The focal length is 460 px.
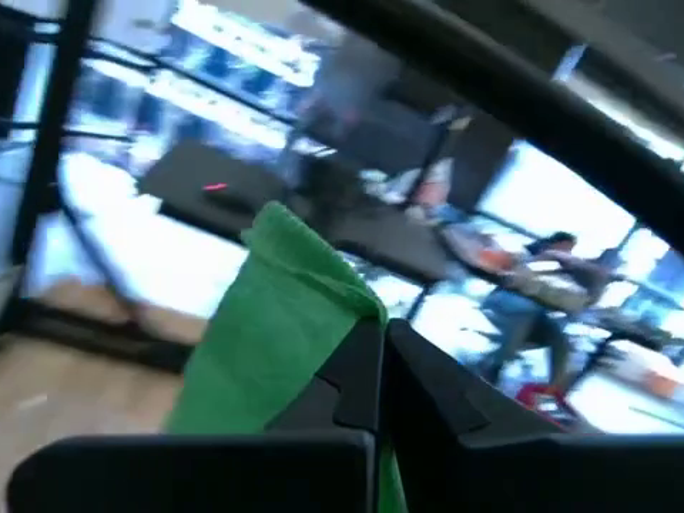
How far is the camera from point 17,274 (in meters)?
0.601

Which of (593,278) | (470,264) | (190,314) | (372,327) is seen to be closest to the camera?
(372,327)

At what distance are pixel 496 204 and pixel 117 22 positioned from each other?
2.796 meters

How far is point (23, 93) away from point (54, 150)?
8.225ft

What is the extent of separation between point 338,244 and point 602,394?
3340mm

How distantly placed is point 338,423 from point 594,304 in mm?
2933

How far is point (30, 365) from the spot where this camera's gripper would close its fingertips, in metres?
0.664

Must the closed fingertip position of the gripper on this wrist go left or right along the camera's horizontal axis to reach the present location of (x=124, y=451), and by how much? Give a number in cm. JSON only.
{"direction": "left", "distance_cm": 2.7}

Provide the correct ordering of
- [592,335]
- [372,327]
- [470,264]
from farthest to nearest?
1. [592,335]
2. [470,264]
3. [372,327]

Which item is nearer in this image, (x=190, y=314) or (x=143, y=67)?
(x=190, y=314)

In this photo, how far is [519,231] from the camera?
3575 millimetres

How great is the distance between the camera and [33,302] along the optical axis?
2.255ft

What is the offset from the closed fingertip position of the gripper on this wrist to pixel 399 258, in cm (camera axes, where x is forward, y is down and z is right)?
(96.6, -1.4, 12.4)

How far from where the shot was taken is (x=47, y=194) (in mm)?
572

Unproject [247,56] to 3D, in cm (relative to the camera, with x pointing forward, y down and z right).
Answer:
(299.0, -129.8, -61.5)

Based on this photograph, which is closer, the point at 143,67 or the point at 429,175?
the point at 429,175

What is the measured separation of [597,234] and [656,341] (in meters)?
1.063

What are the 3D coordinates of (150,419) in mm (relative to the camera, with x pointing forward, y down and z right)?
(618, 220, -259)

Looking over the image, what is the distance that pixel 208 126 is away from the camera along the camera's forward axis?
3138 millimetres

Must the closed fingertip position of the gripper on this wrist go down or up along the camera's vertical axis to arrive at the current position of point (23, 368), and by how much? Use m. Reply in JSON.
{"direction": "down", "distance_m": 0.127}

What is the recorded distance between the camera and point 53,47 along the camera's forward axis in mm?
512

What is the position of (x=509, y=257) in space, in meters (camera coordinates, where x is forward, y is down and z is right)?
(2.423, 0.004, 0.876)

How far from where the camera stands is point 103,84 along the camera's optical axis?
2.993m

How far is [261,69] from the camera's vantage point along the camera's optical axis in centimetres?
302.7

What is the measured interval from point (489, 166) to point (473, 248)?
4.346ft

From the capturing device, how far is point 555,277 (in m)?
2.497
